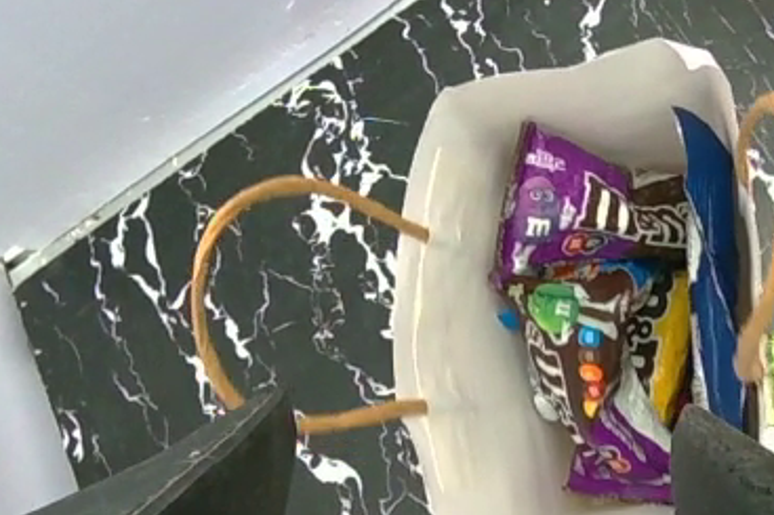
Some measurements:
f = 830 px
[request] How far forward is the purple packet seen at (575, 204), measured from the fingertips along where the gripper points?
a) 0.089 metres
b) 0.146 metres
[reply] b
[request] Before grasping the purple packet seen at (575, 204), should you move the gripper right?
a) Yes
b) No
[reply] a
